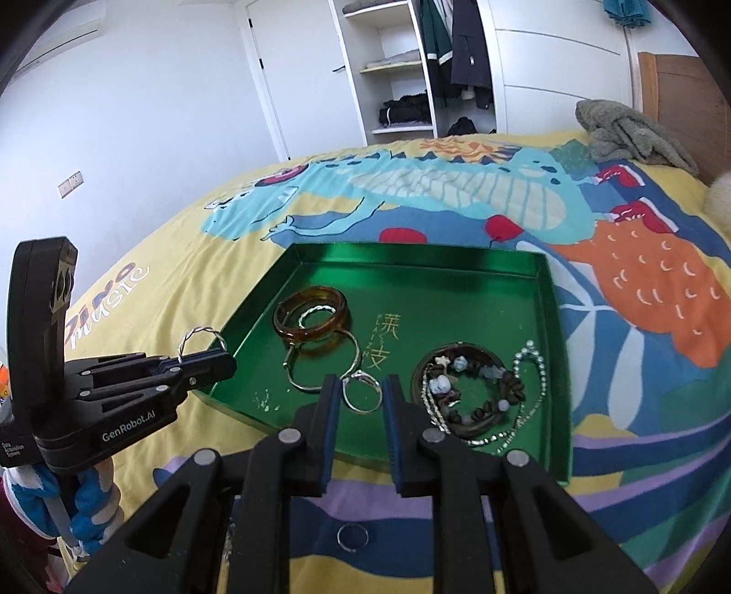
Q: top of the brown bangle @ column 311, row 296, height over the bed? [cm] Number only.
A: 1.8
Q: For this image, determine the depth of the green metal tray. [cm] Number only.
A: 27.6
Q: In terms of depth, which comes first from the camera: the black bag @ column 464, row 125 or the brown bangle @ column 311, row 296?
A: brown bangle
